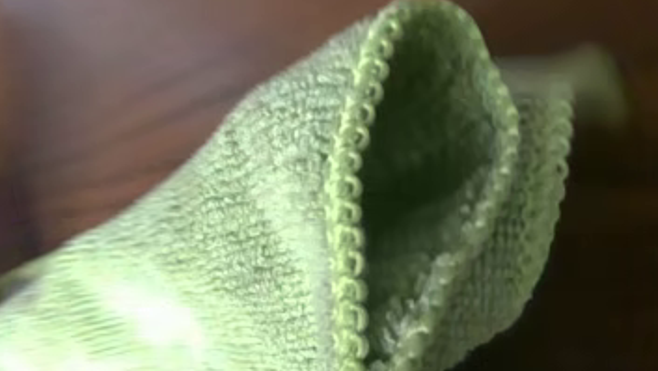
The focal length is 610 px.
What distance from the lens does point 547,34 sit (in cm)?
11.2

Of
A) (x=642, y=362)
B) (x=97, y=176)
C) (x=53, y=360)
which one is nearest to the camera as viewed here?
(x=642, y=362)

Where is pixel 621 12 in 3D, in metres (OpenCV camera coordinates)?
(0.051, -0.030, 0.103)

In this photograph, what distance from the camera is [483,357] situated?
0.114m

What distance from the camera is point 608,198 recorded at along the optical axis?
0.101 m

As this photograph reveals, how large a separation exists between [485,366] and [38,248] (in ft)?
0.702

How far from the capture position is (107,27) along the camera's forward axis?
238mm

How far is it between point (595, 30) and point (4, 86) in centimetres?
29.4

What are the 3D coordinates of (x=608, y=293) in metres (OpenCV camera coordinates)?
(0.048, 0.018, 0.099)

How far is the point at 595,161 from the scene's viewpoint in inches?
4.06

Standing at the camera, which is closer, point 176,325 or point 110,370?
point 176,325

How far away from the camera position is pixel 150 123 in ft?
0.683

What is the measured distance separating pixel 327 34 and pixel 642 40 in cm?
7.7

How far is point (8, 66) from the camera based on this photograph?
0.310m

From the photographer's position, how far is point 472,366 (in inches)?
4.56

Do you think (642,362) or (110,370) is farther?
(110,370)

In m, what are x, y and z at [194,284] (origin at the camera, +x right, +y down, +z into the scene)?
(-0.035, 0.026, 0.162)

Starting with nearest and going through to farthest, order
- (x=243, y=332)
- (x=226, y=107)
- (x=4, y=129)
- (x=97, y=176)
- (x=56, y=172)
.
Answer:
(x=243, y=332)
(x=226, y=107)
(x=97, y=176)
(x=56, y=172)
(x=4, y=129)

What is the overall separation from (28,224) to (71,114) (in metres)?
0.057

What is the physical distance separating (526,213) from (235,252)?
0.080 m

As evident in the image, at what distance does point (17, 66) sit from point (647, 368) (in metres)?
0.301

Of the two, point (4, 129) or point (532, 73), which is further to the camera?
point (4, 129)

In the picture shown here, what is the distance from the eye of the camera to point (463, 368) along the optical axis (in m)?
0.117
